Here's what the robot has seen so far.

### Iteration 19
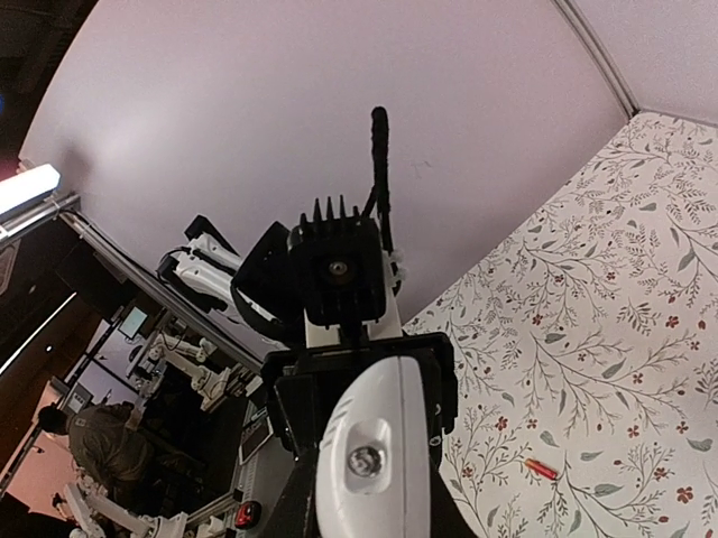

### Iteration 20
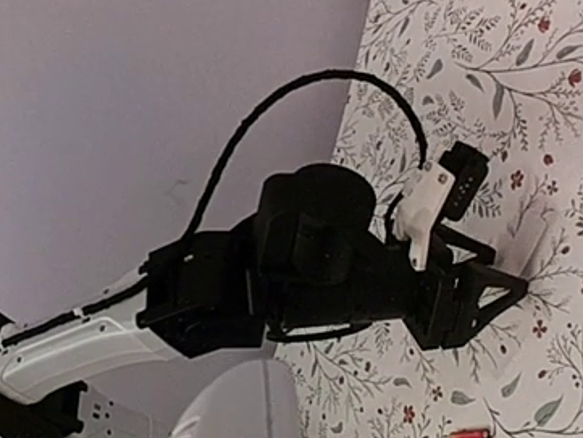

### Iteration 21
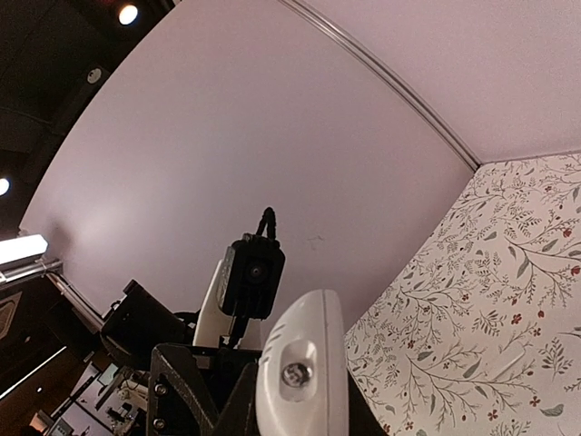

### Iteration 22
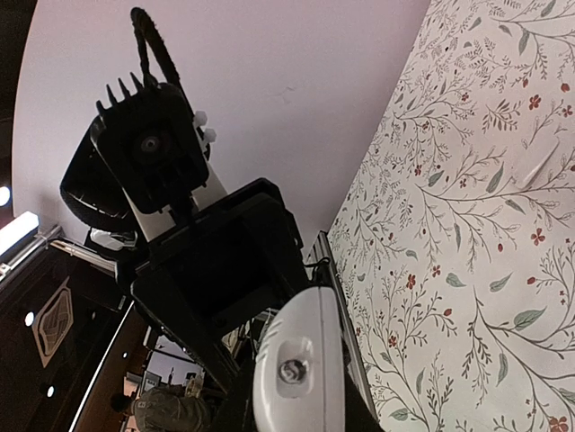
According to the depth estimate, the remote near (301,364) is 2.2 inches from the camera.
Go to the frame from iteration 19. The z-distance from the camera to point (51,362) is 149.4 inches.
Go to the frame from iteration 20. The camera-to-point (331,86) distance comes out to 34.4 inches.
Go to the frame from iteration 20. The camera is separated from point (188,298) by 14.3 inches.
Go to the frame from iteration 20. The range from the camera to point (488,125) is 20.6 inches.
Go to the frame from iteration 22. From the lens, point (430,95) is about 16.9 inches away.
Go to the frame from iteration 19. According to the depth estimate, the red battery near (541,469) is 14.0 inches from the camera.
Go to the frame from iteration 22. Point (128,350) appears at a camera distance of 177.2 inches.
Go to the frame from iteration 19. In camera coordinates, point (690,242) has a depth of 14.4 inches.
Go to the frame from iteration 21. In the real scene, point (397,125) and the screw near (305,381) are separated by 31.5 inches, point to point.
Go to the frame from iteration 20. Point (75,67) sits 28.8 inches from the camera.
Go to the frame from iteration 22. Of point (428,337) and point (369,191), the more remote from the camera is point (369,191).
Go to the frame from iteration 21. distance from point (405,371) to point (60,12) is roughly 111.0 inches
